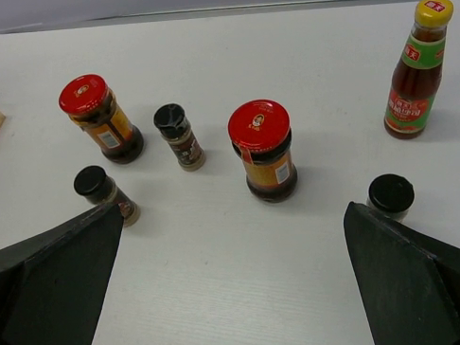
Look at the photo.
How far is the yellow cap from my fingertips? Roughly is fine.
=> 318mm
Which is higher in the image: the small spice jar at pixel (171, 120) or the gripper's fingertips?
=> the small spice jar at pixel (171, 120)
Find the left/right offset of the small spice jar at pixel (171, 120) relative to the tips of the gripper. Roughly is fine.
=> left by 74mm
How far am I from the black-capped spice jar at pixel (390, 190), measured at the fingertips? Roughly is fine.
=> 253mm
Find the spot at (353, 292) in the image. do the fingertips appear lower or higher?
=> higher
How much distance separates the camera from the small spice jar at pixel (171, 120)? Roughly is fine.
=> 457mm
